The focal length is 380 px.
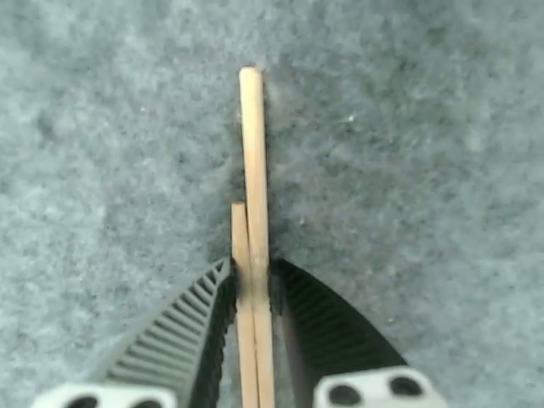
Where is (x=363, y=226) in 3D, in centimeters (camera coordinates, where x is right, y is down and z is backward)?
(2.7, 0.7, -11.3)

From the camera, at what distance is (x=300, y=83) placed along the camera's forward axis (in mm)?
97

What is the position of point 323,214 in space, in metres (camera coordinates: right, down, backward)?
(0.015, 0.003, -0.111)

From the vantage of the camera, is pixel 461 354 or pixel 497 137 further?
pixel 461 354

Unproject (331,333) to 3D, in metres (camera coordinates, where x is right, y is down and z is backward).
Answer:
(0.014, 0.029, -0.087)

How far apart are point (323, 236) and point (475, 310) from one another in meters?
0.060

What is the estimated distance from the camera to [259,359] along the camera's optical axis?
11.9 centimetres

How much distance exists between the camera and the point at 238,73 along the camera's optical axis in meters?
0.095

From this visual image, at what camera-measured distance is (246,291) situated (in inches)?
4.45

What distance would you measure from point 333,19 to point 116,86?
5.5 cm

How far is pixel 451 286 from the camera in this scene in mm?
123

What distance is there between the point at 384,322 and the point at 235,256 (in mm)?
56

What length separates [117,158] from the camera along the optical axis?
0.331ft

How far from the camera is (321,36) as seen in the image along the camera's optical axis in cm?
9.3

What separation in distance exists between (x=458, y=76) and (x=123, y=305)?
11.4cm

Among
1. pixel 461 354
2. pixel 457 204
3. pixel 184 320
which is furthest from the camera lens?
pixel 461 354

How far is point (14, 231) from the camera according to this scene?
0.351 feet

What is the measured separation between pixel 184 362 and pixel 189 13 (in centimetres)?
7.8

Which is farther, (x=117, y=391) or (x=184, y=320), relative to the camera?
(x=184, y=320)

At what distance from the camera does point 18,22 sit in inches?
3.45

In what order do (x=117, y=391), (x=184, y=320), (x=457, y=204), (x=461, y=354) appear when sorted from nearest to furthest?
(x=117, y=391) < (x=184, y=320) < (x=457, y=204) < (x=461, y=354)

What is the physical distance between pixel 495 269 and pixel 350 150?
0.063 m

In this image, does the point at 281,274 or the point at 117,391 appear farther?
the point at 281,274
